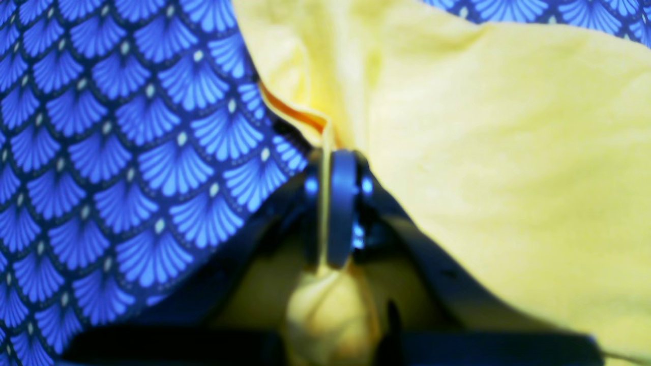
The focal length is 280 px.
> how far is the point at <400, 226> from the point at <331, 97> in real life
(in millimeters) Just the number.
62
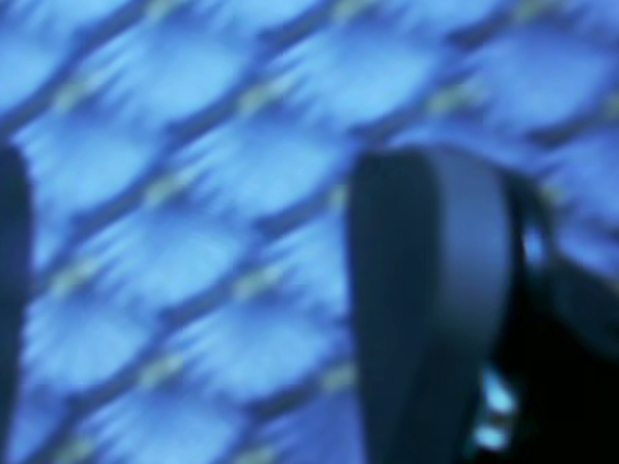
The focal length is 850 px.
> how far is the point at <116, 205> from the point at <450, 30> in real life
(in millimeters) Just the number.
77
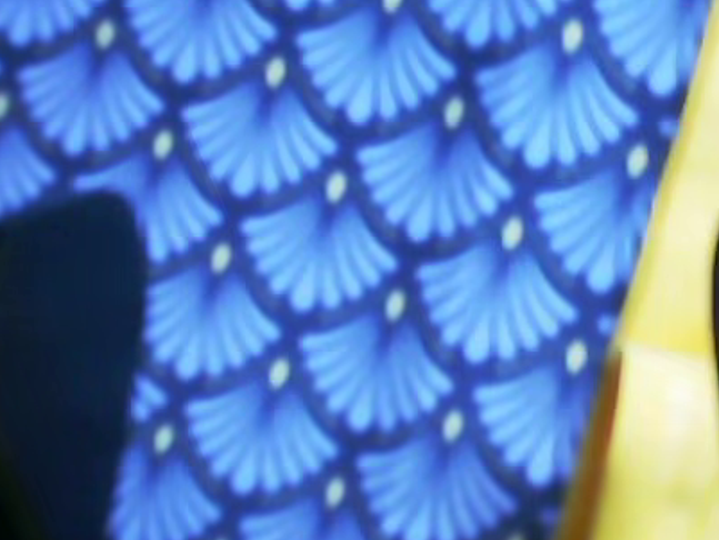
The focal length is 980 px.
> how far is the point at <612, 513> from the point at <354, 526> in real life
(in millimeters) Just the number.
54
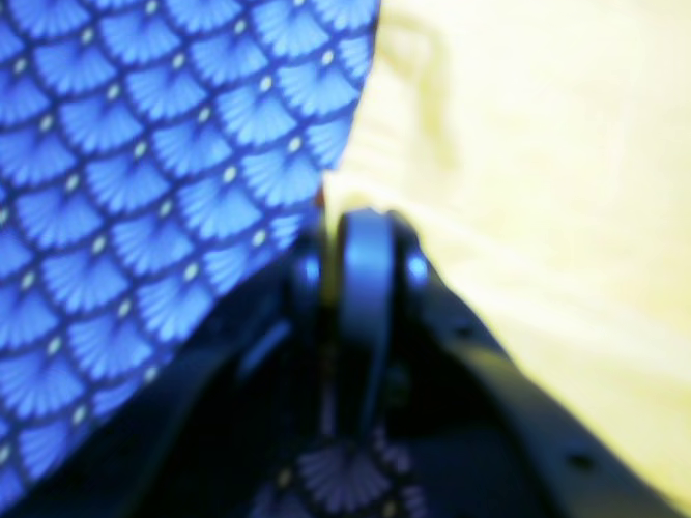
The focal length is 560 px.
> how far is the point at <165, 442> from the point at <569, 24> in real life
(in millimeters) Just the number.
233
